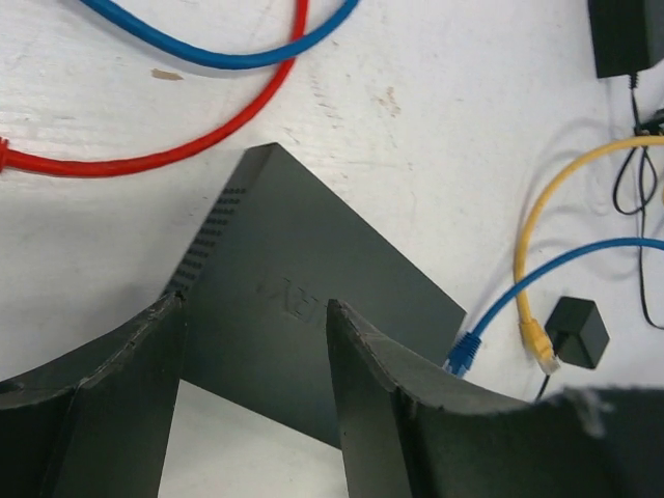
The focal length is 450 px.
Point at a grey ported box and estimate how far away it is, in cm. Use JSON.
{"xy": [286, 253], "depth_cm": 19.0}
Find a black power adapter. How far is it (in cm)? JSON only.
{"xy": [634, 25], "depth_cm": 32.7}
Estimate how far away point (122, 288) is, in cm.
17.9
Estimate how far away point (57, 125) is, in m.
0.161
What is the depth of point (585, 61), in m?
0.349
